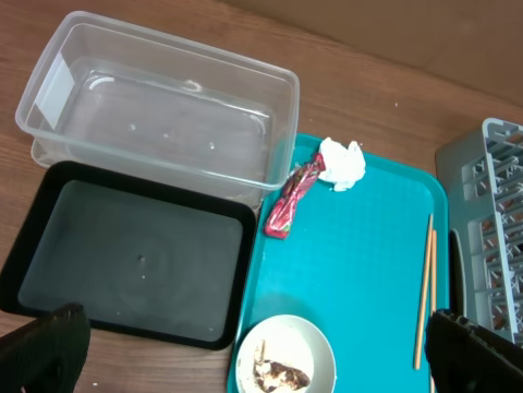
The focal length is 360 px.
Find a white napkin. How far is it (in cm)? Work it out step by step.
Location: (343, 159)
Endpoints: (341, 190), (343, 145)
Size in the image = √((343 − 341)² + (190 − 145)²) = 45 px
Physical size ≈ 6.9 cm
Distance = focal length × physical size ÷ size in the image = 360 × 6.9 ÷ 45 = 55.2 cm
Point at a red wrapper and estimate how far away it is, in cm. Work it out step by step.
Location: (281, 218)
Endpoints: (271, 236), (318, 153)
Size in the image = √((318 − 271)² + (236 − 153)²) = 95 px
Physical size ≈ 14.3 cm
Distance = focal length × physical size ÷ size in the image = 360 × 14.3 ÷ 95 = 54.2 cm
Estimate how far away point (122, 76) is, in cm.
53.4
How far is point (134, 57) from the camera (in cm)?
50.3
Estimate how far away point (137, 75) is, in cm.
53.5
